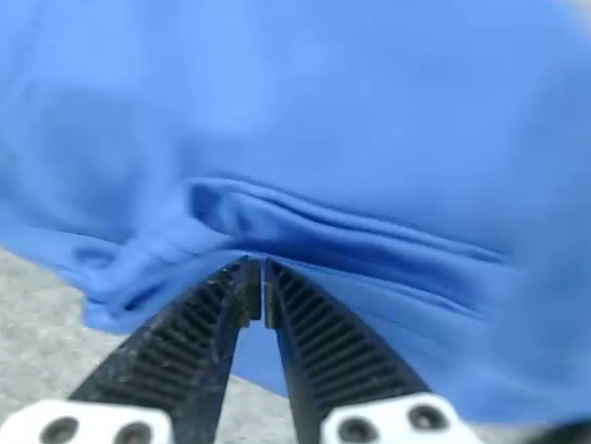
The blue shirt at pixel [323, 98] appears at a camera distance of 4 in.
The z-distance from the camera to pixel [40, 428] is 3 in.
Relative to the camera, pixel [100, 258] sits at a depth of 5 in.
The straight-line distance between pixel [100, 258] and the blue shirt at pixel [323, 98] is 3 in.
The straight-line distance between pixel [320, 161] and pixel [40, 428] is 3 in.
